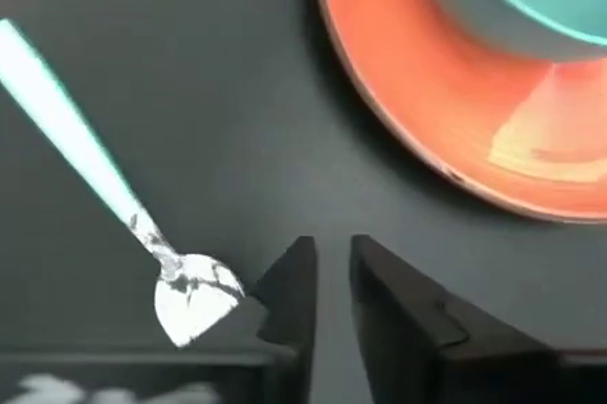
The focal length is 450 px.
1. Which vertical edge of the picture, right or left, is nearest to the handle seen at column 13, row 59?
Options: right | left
left
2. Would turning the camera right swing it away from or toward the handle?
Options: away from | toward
away from
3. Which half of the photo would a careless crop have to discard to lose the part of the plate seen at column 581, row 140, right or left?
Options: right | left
right
